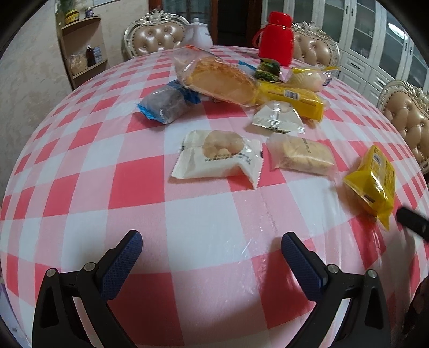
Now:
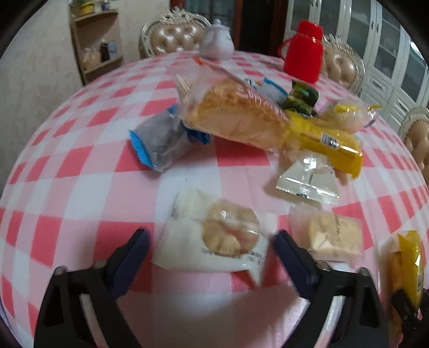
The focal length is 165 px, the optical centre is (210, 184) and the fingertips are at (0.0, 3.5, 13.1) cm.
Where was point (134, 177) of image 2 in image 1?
[143, 132]
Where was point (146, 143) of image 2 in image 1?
[152, 107]
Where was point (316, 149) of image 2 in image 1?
[281, 99]
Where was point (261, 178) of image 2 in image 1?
[241, 124]
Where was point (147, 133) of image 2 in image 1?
[152, 101]
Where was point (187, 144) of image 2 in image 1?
[184, 106]
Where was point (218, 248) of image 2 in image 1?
[215, 156]
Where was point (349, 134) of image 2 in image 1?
[310, 91]
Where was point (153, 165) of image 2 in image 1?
[160, 119]
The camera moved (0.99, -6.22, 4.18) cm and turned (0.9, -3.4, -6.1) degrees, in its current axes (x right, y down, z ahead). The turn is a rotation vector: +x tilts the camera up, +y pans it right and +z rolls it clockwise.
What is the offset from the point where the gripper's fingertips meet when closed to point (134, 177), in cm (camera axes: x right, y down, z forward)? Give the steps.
In image 1: (143, 132)
Lens distortion: too large to triangulate
Depth ≈ 15.2 cm
Right of the camera ≈ -7.6 cm
Down from the camera ≈ -0.8 cm
Offset = (right, down, depth) − fingertips = (-7.6, -0.8, 15.2) − (0.0, 3.5, 13.1) = (-7.6, -4.3, 2.1) cm
Between the fingers? no
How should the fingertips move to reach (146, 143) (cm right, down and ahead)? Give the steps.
In image 1: (152, 107)
Lens distortion: too large to triangulate
Depth ≈ 14.3 cm
Right of the camera ≈ -6.0 cm
Down from the camera ≈ -3.8 cm
Offset = (right, down, depth) − fingertips = (-6.0, -3.8, 14.3) − (0.0, 3.5, 13.1) = (-6.0, -7.3, 1.2) cm
Between the fingers? no
